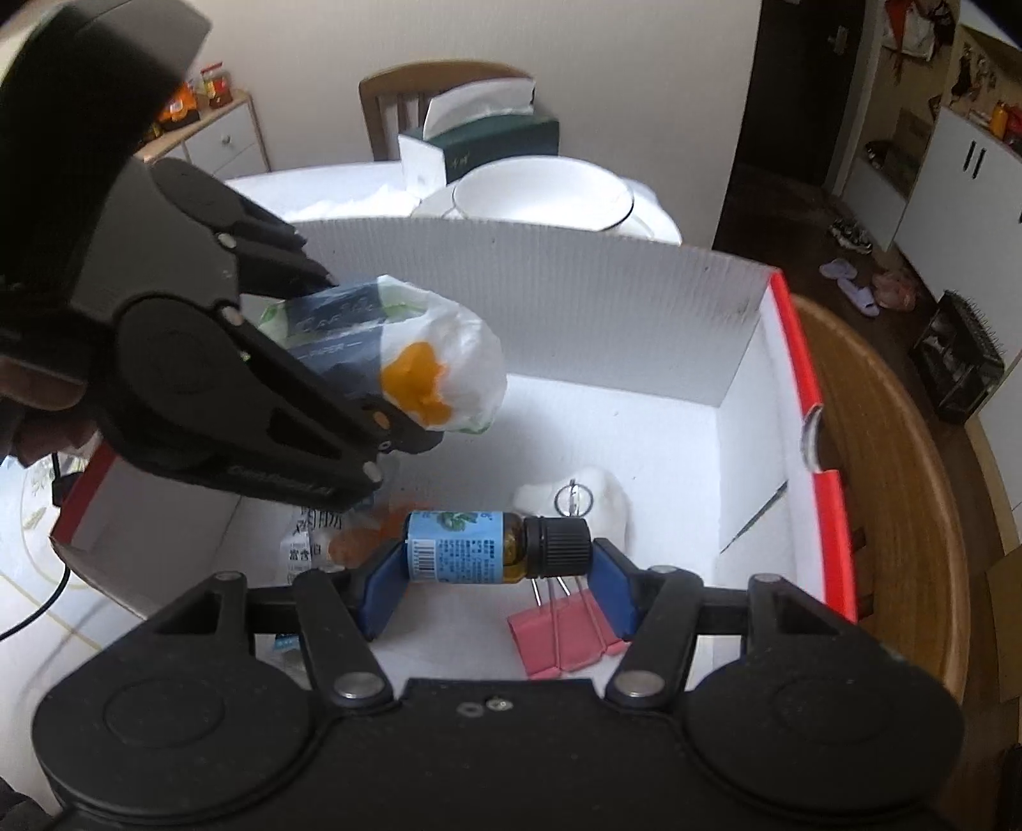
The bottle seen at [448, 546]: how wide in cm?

2.1 centimetres

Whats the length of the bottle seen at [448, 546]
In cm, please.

5.4 centimetres

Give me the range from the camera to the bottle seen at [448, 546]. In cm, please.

13.2 centimetres

